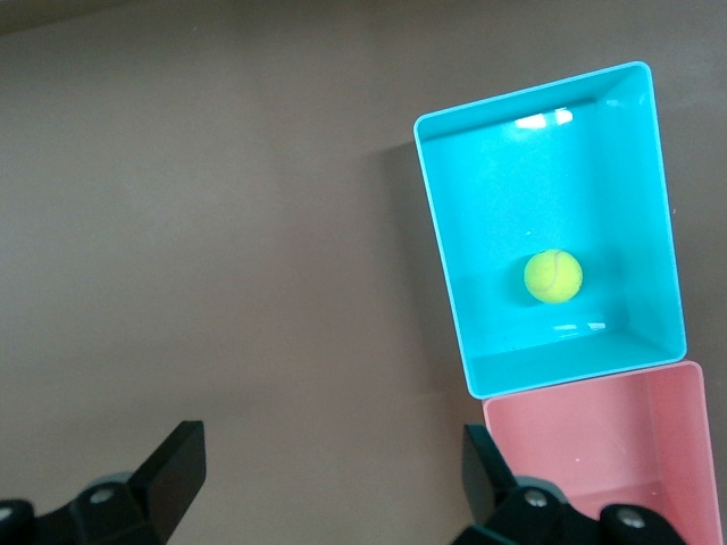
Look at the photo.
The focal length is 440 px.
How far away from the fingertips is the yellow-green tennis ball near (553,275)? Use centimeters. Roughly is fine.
Looks like 43 cm.

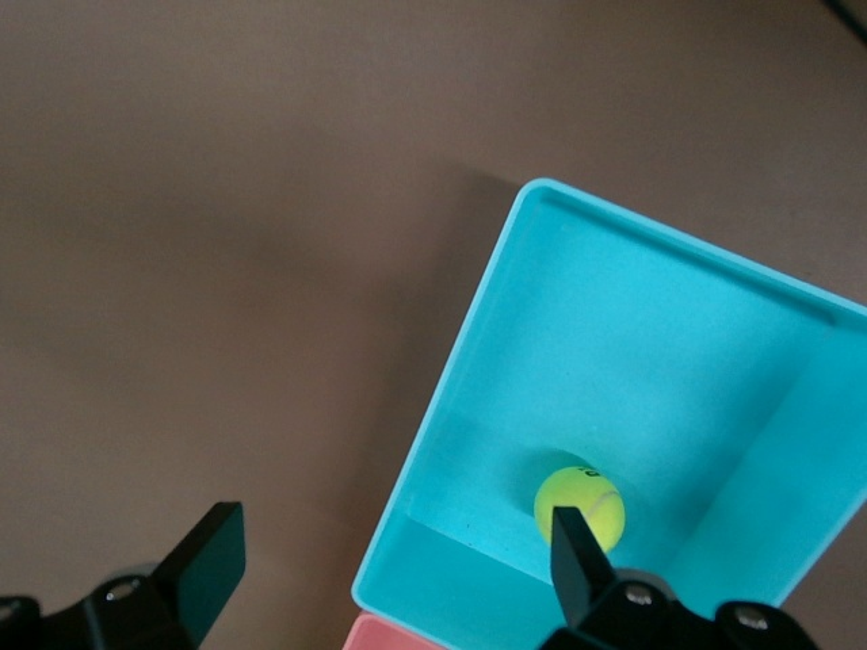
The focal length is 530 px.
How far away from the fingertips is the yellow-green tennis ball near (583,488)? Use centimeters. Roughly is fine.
Looks like 24 cm.

